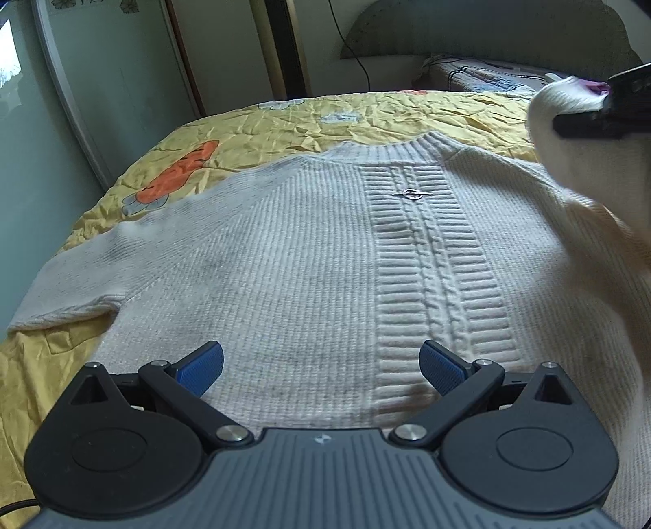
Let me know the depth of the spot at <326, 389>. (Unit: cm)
16.2 cm
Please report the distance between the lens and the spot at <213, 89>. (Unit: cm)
133.2 cm
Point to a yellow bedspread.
<366, 118>
